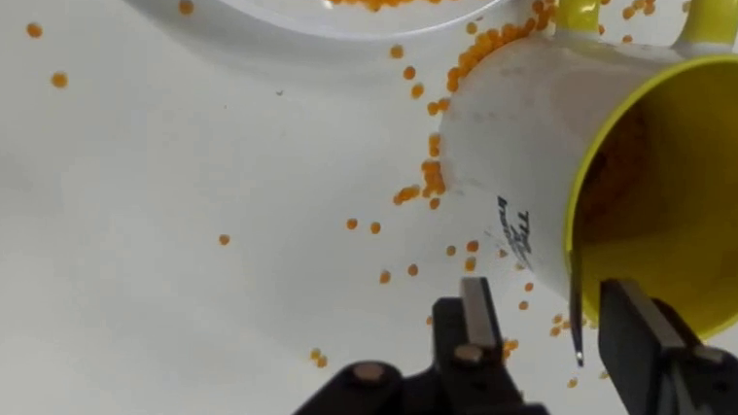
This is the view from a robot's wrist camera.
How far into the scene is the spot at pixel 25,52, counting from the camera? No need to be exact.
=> 21 cm
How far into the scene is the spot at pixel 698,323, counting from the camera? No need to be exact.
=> 19 cm
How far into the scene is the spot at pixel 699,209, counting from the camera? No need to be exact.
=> 21 cm
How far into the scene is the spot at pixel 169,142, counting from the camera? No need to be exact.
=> 22 cm
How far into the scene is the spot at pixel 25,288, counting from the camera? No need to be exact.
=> 22 cm
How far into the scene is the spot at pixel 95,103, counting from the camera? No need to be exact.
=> 21 cm
